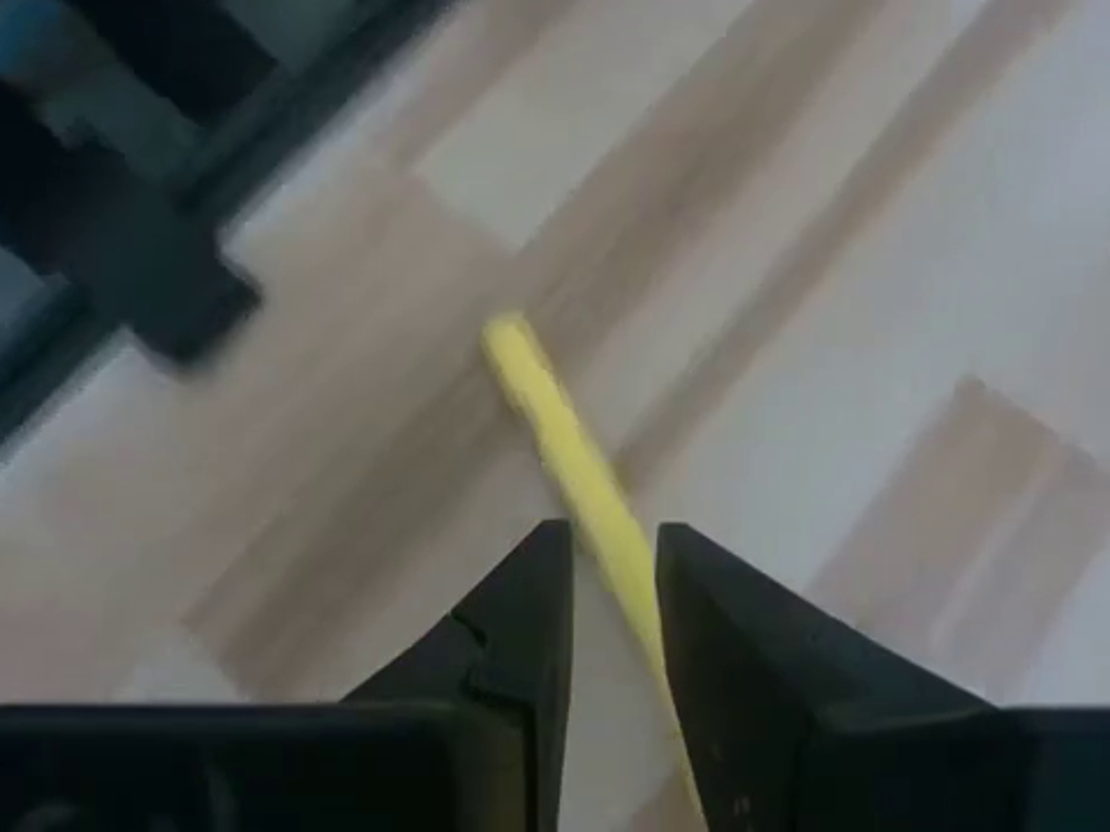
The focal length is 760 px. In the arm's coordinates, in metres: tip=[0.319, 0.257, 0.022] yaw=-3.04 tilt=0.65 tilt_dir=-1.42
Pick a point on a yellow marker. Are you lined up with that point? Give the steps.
Yellow marker: at (574, 461)
Where the gripper would land, going straight down: (608, 571)
Error right in the picture ≈ -0.006 m
Error up in the picture ≈ 0.021 m
Picture right, in the arm's axes = (cos(yaw), sin(yaw)) = (cos(-3.04), sin(-3.04)) = (-0.995, -0.101)
Picture up, in the arm's axes = (-sin(yaw), cos(yaw)) = (0.101, -0.995)
Move = error right × picture right + error up × picture up = -0.006 × (-0.995, -0.101) + 0.021 × (0.101, -0.995) = (0.008, -0.020) m
Target = tip + move = (0.319, 0.257) + (0.008, -0.020) = (0.327, 0.237) m
Distance to move = √(0.008² + (-0.020)²) = 0.022 m
Lined up (within 0.02 m)? 0.022 ≥ 0.02, so no
